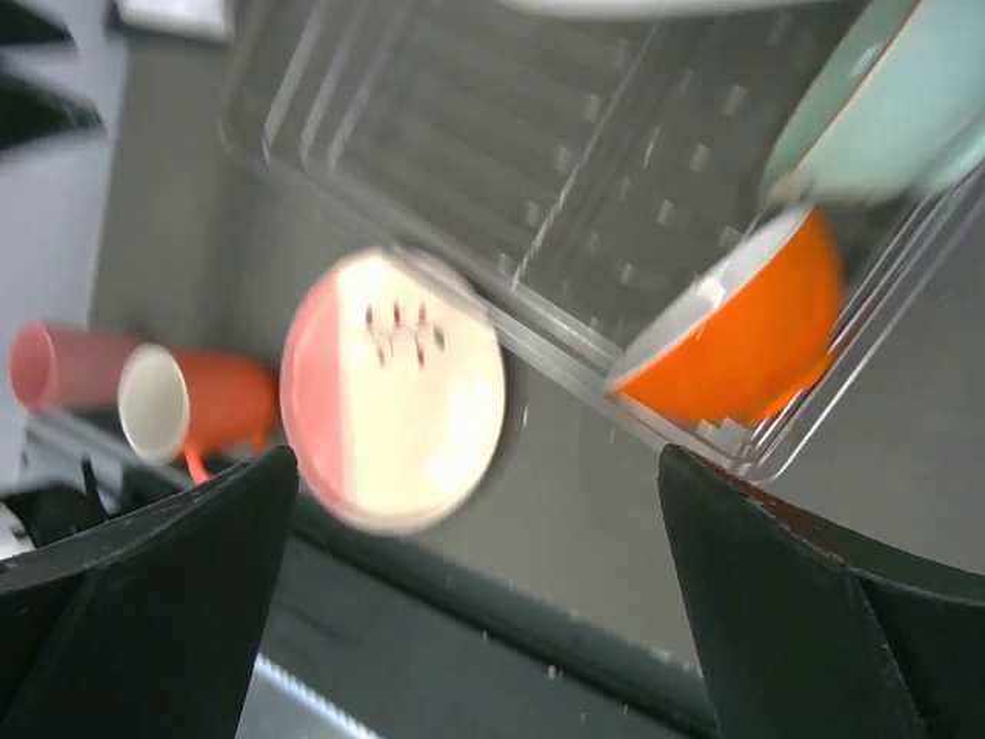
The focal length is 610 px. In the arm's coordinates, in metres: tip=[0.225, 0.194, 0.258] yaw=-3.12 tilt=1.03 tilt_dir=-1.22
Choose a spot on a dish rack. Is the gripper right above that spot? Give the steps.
Dish rack: at (576, 162)
Going straight down, the gripper lands at: (673, 435)
Offset right in the image ≈ -0.058 m
Offset up in the image ≈ 0.179 m
Image right, in the arm's axes = (cos(yaw), sin(yaw)) = (cos(-3.12), sin(-3.12)) = (-1.000, -0.022)
Image up, in the arm's axes = (-sin(yaw), cos(yaw)) = (0.022, -1.000)
Move = offset right × image right + offset up × image up = -0.058 × (-1.000, -0.022) + 0.179 × (0.022, -1.000) = (0.062, -0.178) m
New position = tip + move = (0.225, 0.194) + (0.062, -0.178) = (0.287, 0.016) m
Distance to move = √(0.062² + (-0.178)²) = 0.188 m
Lined up (within 0.02 m)? 0.188 ≥ 0.02, so no
